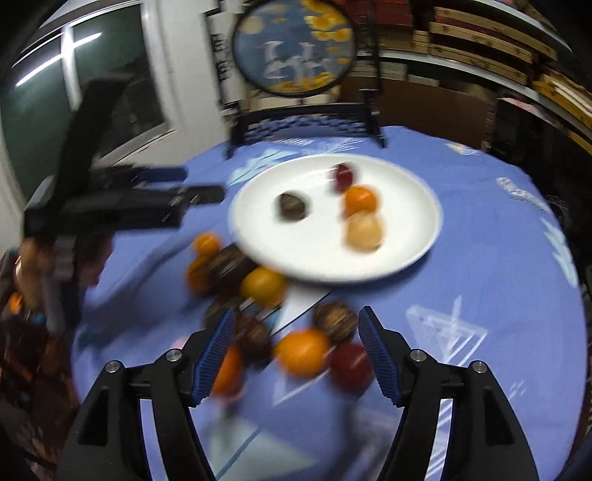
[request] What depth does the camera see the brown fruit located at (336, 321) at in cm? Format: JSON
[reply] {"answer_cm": 16.9}
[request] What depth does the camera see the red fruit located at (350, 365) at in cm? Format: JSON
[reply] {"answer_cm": 13.2}
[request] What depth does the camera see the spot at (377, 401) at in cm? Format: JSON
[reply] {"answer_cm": 13.6}
